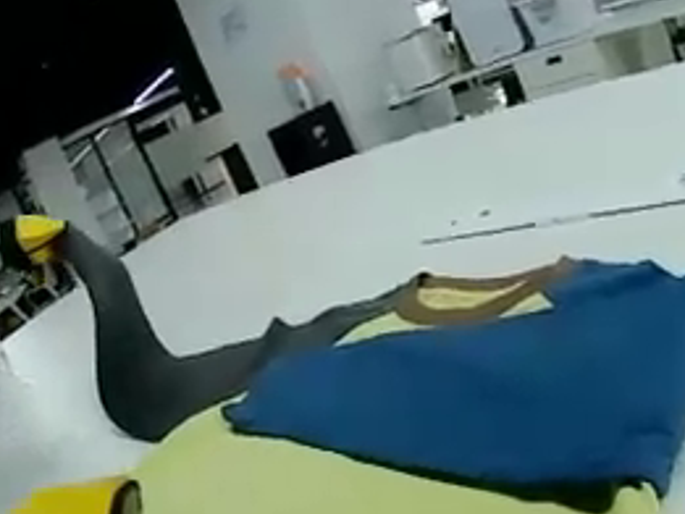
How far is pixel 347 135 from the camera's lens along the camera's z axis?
288.1 centimetres

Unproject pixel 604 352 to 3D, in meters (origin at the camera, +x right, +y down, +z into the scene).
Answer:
(0.122, 0.047, 0.238)

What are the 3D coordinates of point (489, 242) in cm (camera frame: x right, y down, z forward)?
(12.4, -1.2, 45.8)

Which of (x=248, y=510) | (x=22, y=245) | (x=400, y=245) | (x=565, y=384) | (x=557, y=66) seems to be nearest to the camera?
(x=565, y=384)

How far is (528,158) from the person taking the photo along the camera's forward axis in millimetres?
644

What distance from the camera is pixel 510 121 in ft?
2.987

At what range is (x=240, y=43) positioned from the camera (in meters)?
3.113

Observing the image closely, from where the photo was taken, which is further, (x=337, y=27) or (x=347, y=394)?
(x=337, y=27)

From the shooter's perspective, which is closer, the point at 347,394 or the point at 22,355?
the point at 347,394

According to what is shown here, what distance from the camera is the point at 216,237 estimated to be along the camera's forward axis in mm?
1176

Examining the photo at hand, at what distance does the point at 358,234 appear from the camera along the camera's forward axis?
0.673m

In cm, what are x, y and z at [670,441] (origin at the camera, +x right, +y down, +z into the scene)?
(11.6, 6.9, 16.7)

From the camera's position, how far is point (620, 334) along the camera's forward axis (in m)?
0.245

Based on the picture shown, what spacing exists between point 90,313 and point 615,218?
1.042 metres

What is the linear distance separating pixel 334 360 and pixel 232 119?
3306mm

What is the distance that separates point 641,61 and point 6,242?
2.951m

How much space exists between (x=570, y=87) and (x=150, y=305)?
1934mm

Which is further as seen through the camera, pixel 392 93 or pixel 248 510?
pixel 392 93

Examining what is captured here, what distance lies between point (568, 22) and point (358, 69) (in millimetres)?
1229

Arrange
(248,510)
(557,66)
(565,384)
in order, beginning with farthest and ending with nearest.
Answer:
(557,66) > (248,510) > (565,384)

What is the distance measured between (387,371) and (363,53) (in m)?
2.898

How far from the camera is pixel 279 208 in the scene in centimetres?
112.3

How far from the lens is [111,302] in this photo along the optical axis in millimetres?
451
